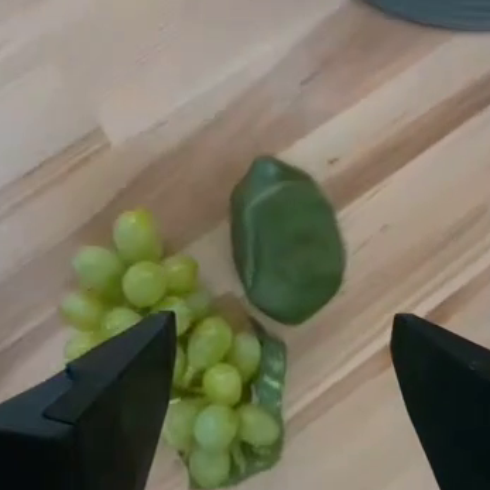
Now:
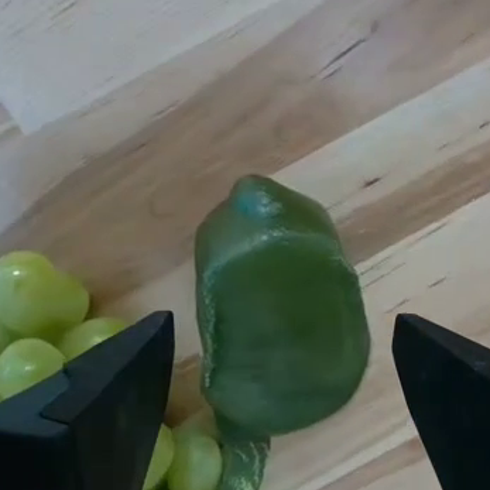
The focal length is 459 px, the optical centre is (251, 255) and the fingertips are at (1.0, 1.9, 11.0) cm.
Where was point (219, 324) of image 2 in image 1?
[256, 241]
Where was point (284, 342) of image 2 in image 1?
[293, 253]
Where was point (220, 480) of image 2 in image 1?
[262, 358]
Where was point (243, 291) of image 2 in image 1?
[268, 219]
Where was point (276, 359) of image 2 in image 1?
[289, 266]
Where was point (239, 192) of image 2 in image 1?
[256, 165]
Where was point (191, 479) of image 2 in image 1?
[243, 358]
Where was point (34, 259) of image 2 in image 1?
[138, 215]
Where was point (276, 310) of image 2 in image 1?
[290, 228]
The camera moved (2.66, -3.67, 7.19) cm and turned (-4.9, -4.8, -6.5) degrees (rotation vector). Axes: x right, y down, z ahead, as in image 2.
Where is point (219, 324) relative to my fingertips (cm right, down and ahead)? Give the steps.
Same point in image 1: (256, 241)
Lens distortion: small
Without the rotation = (256, 241) rotated by (4.9, 4.8, 6.5) degrees = (298, 204)
Parallax in y = 204 - 324 = -120 px
Pixels from centre = 204 - 255 = -51 px
Depth = (focal length * move down - pixels from centre * move ahead) / parallax = (459 * (-3.67) - (-51) * 7.19) / (-120) = (-1684.53 - (-366.69)) / (-120) = -1317.84 / (-120) = 11.0 cm
Right of the camera = (x - centre x) * depth / focal length = (219 - 251) * 11.0 / 459 = -0.8 cm
Down from the camera = (y - centre y) * depth / focal length = (324 - 255) * 11.0 / 459 = 1.7 cm
Offset = (right, down, depth) - fingertips = (-0.8, 1.7, 11.0) - (1.0, 1.9, 11.0) = (-1.8, -0.2, 0.0) cm
Between the fingers? yes
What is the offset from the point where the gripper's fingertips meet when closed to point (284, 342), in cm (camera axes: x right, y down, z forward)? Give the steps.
Same point in image 1: (293, 253)
Lens distortion: small
Without the rotation = (293, 253) rotated by (4.9, 4.8, 6.5) degrees = (335, 221)
Parallax in y = 221 - 342 = -121 px
Pixels from centre = 221 - 255 = -34 px
Depth = (focal length * move down - pixels from centre * move ahead) / parallax = (459 * (-3.67) - (-34) * 7.19) / (-121) = (-1684.53 - (-244.46)) / (-121) = -1440.07 / (-121) = 11.9 cm
Right of the camera = (x - centre x) * depth / focal length = (284 - 251) * 11.9 / 459 = 0.9 cm
Down from the camera = (y - centre y) * depth / focal length = (342 - 255) * 11.9 / 459 = 2.3 cm
Offset = (right, down, depth) - fingertips = (0.9, 2.3, 11.9) - (1.0, 1.9, 11.0) = (-0.1, 0.4, 0.9) cm
Between the fingers? maybe
